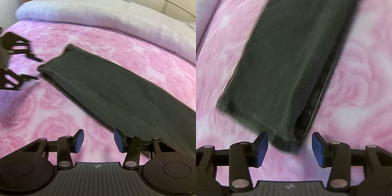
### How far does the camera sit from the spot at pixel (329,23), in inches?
Roughly 7.7 in.

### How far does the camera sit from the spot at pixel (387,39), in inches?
Roughly 6.2 in.

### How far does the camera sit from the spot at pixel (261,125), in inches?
Roughly 7.6 in.

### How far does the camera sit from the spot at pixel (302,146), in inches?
Roughly 6.9 in.

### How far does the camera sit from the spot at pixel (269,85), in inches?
Roughly 8.3 in.

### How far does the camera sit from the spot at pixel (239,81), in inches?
Roughly 9.5 in.

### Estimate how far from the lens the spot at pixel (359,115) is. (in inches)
Roughly 6.0 in from the viewpoint.

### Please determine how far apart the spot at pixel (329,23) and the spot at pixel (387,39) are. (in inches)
I get 3.0 in.

